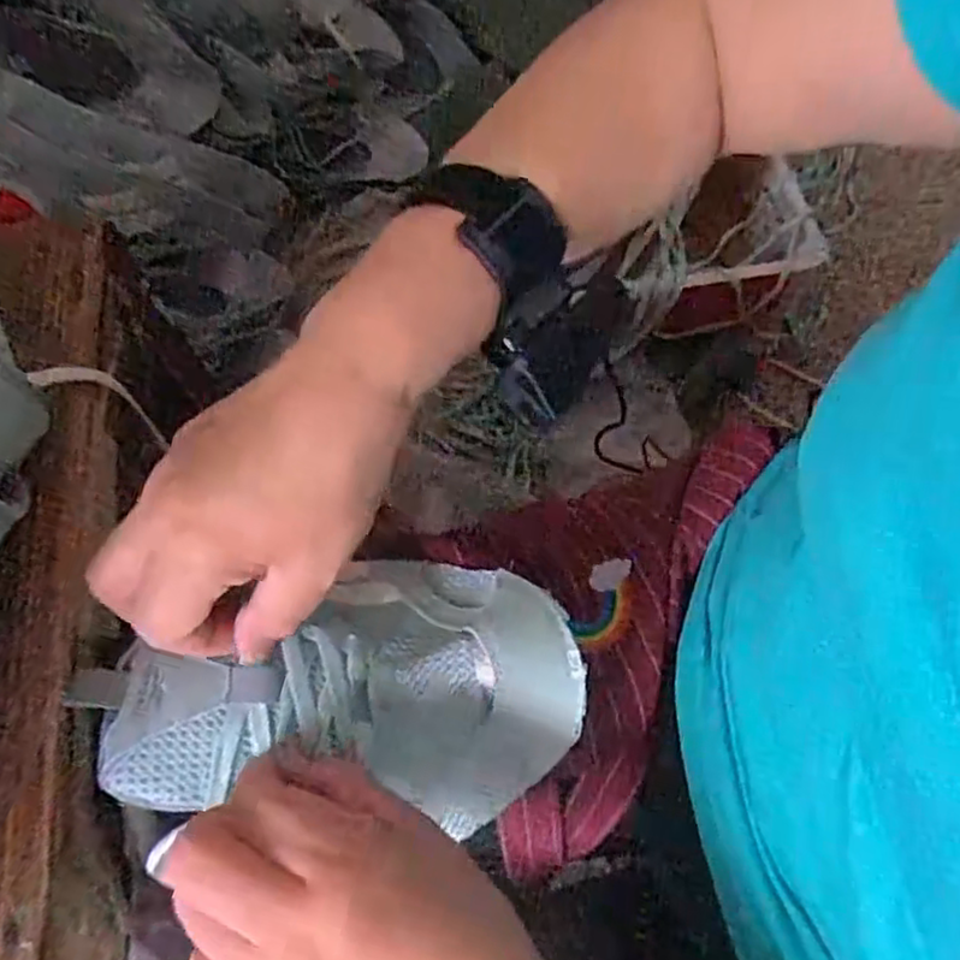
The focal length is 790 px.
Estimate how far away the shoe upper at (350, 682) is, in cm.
33.4
